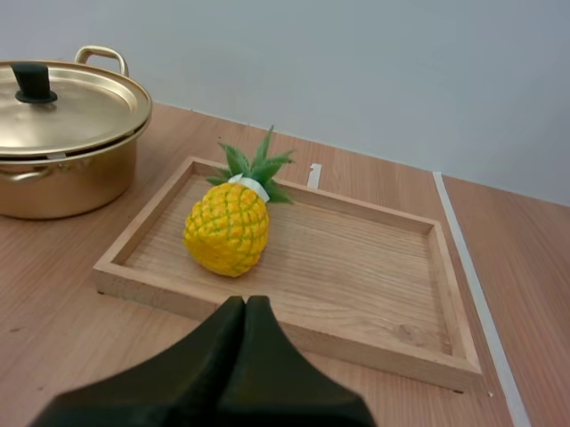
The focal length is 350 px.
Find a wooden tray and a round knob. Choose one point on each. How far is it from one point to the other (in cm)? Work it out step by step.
Wooden tray: at (357, 277), depth ≈ 28.8 cm
Round knob: at (32, 76), depth ≈ 26.1 cm
Difference across the image ≈ 29.9 cm
Depth difference = 28.8 − 26.1 = 2.7 cm
Straight-line distance = √(difference across the image² + depth difference²) = √(29.9² + 2.7²) = 30.0 cm
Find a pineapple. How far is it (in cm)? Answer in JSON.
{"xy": [226, 229], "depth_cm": 22.6}
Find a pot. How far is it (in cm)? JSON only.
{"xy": [74, 119], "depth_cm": 26.7}
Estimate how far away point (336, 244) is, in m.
0.32
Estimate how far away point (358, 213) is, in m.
0.35
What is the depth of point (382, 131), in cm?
46.0
